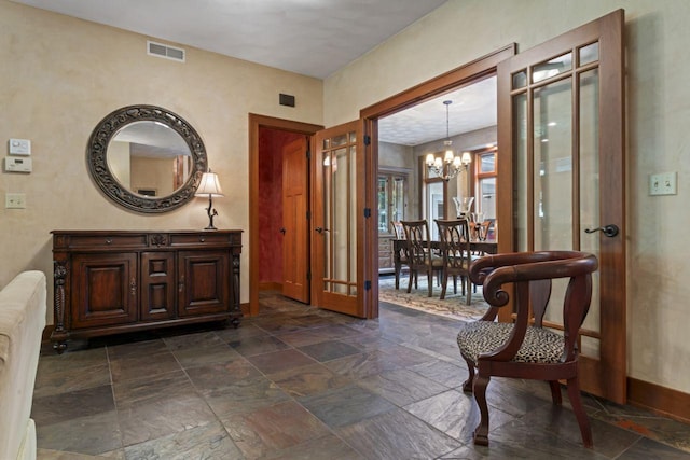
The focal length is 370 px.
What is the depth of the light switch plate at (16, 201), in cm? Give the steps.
Endpoints: (5, 201), (25, 201)
Actual size ~ 16.0 cm
Apparent size = 25 - 5 = 20 px
Depth = focal length * actual size / apparent size = 370 * 16.0 / 20 = 296.0 cm
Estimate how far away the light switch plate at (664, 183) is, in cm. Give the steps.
Endpoints: (649, 183), (677, 183)
Actual size ~ 14.2 cm
Apparent size = 677 - 649 = 28 px
Depth = focal length * actual size / apparent size = 370 * 14.2 / 28 = 187.6 cm
